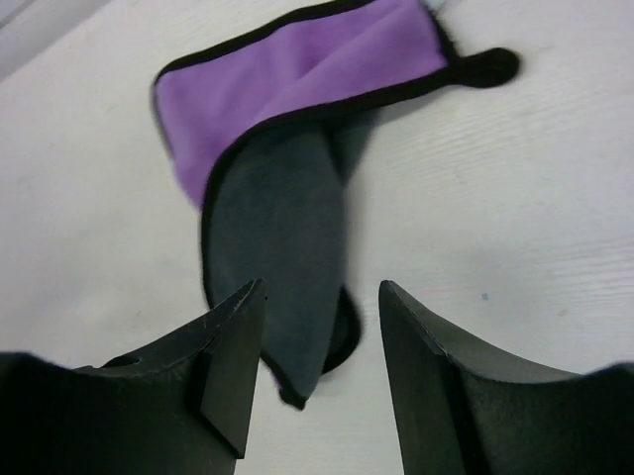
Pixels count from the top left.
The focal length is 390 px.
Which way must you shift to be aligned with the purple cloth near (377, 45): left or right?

Right.

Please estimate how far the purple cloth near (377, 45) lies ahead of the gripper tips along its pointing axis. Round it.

About 6 inches.

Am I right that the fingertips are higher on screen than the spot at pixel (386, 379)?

Yes.

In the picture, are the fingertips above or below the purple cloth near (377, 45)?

Below.

